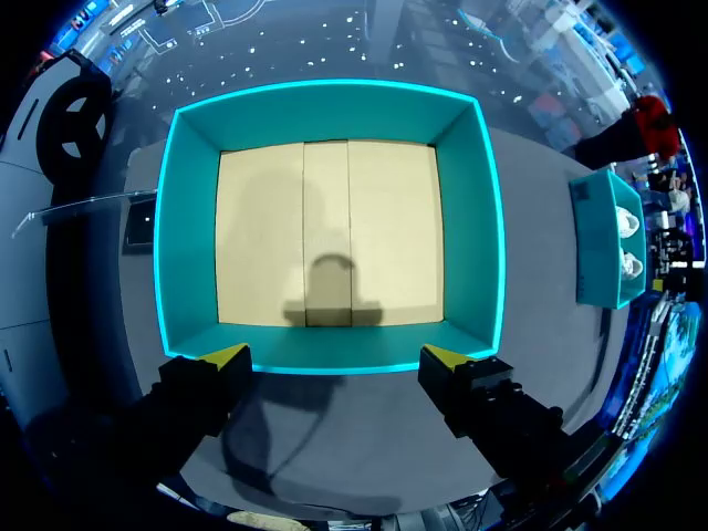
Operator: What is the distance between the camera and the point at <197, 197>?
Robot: 0.269 m
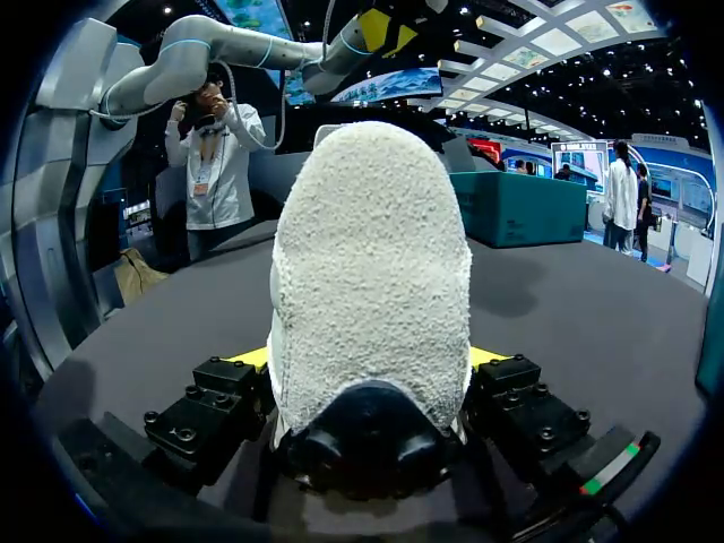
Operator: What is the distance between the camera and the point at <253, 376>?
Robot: 0.074 m
